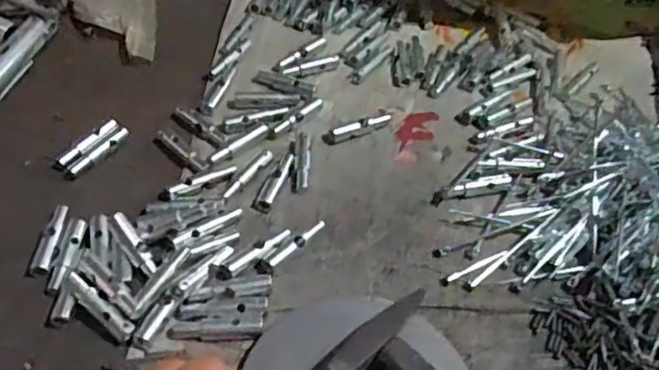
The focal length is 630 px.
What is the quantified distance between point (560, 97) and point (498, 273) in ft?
0.676

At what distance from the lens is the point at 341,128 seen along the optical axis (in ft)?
1.583

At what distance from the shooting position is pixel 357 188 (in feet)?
1.510

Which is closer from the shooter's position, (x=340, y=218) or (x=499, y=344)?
(x=499, y=344)

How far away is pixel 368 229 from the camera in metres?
0.435

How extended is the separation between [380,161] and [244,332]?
0.586 ft

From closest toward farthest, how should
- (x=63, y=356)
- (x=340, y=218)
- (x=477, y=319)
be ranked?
(x=63, y=356) → (x=477, y=319) → (x=340, y=218)

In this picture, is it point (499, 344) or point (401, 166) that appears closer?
point (499, 344)

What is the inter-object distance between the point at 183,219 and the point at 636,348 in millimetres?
289

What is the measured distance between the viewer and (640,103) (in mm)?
544

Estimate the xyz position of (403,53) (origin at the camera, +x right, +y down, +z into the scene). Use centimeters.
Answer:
(6.5, -11.6, 55.7)

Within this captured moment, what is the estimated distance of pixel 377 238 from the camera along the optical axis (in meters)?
0.430

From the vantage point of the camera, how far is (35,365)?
0.351 meters

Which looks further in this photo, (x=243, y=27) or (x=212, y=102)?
(x=243, y=27)

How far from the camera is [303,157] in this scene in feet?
1.515

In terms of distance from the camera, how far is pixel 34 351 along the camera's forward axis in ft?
1.175

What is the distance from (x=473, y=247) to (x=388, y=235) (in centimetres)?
5.8

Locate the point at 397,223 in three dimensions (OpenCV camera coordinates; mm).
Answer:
(47, 27, 441)

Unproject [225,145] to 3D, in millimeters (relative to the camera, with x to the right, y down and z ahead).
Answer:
(-76, -29, 465)

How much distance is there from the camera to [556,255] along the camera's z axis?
16.56 inches

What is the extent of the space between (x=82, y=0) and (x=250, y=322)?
0.352m

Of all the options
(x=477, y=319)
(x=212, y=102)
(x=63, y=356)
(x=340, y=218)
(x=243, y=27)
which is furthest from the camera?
(x=243, y=27)

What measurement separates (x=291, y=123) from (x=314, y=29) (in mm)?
128
